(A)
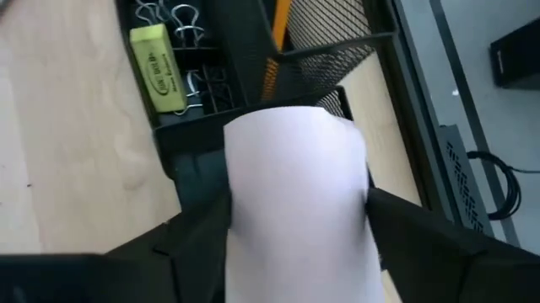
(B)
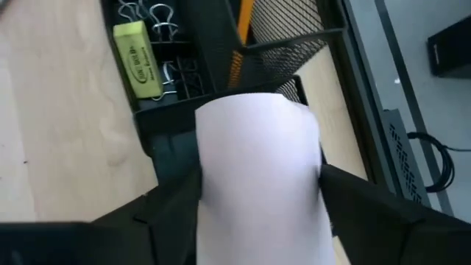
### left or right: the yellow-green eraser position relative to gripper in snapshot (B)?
left

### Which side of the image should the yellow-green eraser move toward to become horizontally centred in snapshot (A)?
right

